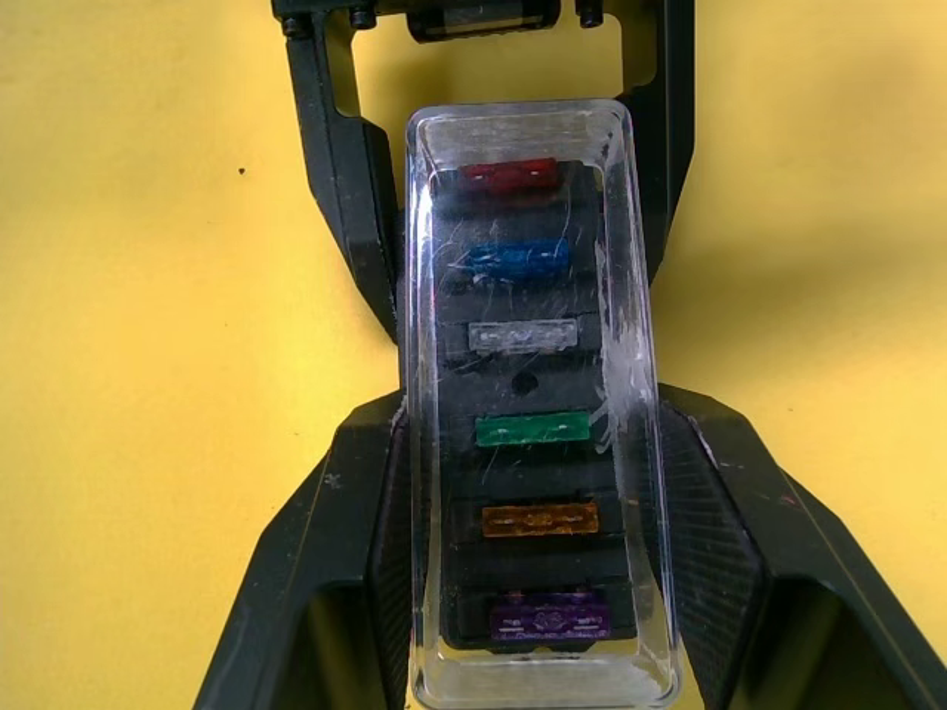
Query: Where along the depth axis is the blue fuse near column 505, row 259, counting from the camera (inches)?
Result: 3.8 inches
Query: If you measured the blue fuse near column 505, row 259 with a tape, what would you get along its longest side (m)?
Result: 0.017 meters
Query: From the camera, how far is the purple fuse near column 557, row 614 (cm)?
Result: 8.5 centimeters
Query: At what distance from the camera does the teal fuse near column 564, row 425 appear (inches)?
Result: 3.5 inches
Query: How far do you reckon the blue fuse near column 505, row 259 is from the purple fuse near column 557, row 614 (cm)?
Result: 5.6 centimeters
